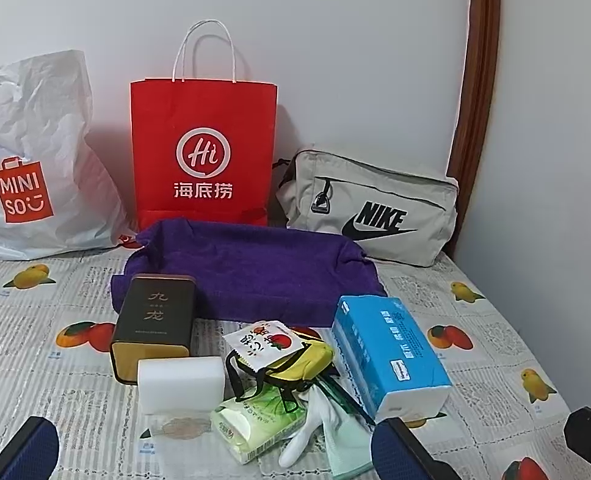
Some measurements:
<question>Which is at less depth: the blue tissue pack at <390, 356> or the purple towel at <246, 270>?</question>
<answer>the blue tissue pack</answer>
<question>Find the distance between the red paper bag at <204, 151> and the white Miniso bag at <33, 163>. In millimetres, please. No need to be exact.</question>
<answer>263 mm</answer>
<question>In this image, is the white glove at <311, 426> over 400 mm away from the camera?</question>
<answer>no</answer>
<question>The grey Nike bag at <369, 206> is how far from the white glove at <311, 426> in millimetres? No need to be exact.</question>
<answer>440 mm</answer>
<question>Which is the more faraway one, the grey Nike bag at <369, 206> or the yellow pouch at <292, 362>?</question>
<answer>the grey Nike bag</answer>
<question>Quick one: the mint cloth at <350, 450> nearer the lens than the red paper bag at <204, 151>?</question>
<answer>yes</answer>
